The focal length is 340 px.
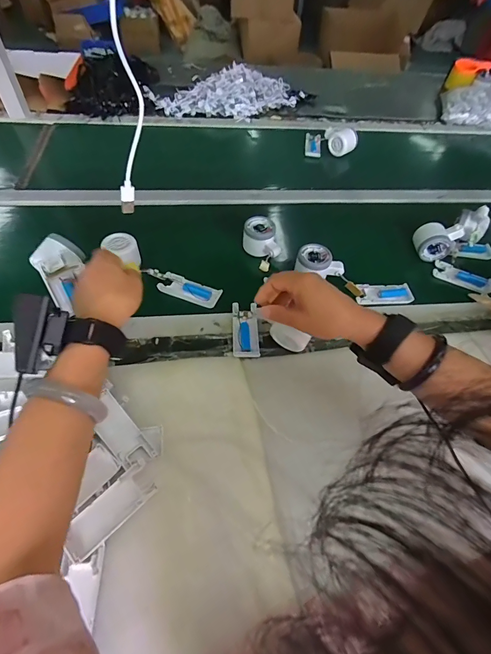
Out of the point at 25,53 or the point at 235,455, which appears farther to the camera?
the point at 25,53

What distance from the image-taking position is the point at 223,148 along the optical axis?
38.77 inches

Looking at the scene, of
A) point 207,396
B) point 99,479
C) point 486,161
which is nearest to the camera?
point 99,479

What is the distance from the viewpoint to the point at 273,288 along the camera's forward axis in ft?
1.359

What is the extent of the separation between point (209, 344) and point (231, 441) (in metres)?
0.152

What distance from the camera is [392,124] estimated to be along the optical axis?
3.285ft

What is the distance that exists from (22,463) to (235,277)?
61.7 cm

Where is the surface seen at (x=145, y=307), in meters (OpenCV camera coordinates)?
(-0.164, -0.031, 0.558)

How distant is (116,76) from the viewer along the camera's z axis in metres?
0.980

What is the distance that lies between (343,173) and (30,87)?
2.767 ft

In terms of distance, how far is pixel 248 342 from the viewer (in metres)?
0.507

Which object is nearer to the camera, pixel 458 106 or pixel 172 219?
pixel 172 219

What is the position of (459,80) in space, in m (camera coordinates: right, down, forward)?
(0.722, -0.833, 1.151)

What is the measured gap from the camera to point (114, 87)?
94.4 centimetres

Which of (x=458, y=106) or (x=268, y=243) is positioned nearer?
(x=268, y=243)

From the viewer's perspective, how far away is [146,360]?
19.61 inches

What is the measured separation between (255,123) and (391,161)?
1.716 ft

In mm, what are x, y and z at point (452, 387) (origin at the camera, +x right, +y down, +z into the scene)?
(205, 60, 338)

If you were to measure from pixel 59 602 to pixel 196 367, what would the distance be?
302mm

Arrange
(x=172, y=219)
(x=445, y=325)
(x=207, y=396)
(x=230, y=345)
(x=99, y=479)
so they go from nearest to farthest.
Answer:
(x=99, y=479) → (x=207, y=396) → (x=230, y=345) → (x=445, y=325) → (x=172, y=219)

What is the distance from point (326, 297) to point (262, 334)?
177 mm

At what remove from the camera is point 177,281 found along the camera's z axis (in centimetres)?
57.9

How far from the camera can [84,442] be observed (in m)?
0.294
